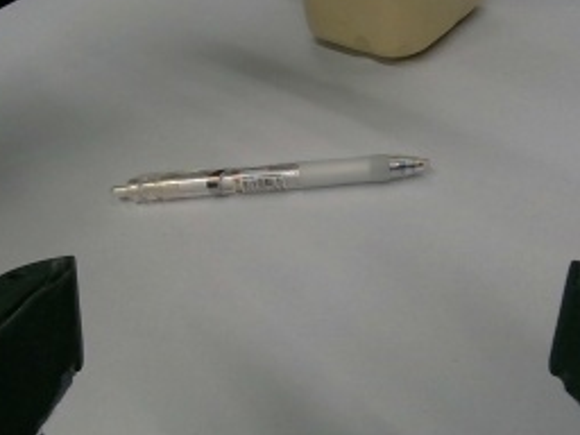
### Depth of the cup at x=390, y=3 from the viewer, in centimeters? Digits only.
24.0

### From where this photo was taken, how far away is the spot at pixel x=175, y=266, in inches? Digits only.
8.1

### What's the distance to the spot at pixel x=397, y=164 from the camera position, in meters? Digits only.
0.207

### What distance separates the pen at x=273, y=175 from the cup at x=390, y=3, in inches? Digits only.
4.0

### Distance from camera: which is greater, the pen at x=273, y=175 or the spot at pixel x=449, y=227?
pen at x=273, y=175

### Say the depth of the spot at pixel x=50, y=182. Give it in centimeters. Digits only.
26.8

